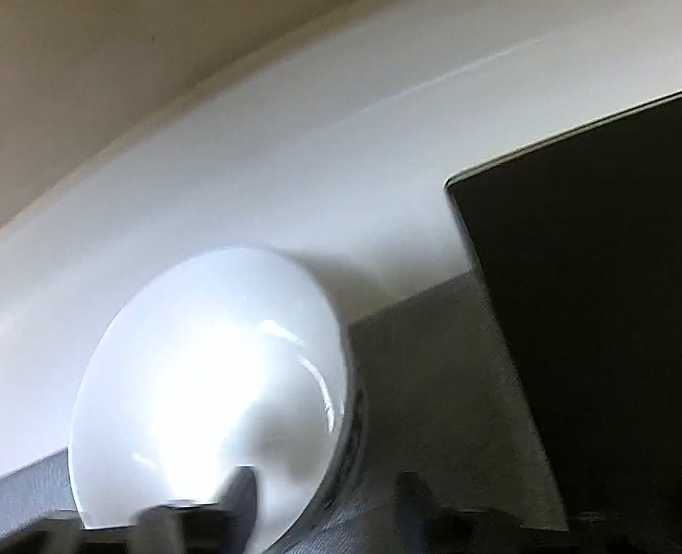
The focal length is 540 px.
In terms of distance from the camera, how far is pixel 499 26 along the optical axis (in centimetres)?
25.8

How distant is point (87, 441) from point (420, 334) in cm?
13.0

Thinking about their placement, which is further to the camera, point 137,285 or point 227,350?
point 137,285

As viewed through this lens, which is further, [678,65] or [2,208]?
[2,208]

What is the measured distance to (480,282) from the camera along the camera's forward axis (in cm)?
20.5

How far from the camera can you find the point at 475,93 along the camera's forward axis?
265mm

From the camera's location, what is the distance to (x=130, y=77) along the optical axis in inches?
10.40

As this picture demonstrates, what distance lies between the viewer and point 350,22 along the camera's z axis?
0.254m

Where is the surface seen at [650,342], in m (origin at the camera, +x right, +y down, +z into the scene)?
(0.107, 0.019, 0.166)

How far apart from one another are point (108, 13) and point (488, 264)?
0.707 ft

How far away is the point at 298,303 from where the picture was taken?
161mm

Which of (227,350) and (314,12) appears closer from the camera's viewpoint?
(227,350)

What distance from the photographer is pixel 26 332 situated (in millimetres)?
345

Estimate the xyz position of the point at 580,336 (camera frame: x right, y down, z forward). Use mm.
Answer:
(85, 19, 179)

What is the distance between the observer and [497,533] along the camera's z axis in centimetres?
8.0

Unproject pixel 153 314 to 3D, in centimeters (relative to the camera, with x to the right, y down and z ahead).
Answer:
(-7.0, 1.3, 19.6)

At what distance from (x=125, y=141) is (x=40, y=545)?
26.4cm

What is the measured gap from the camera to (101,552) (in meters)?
0.075

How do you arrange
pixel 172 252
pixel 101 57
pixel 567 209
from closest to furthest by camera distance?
1. pixel 567 209
2. pixel 101 57
3. pixel 172 252

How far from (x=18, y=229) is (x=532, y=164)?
0.307 meters

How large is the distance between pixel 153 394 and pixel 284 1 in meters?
0.196

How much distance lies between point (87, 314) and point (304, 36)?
0.210 metres

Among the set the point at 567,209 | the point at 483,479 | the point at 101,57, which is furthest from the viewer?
the point at 101,57
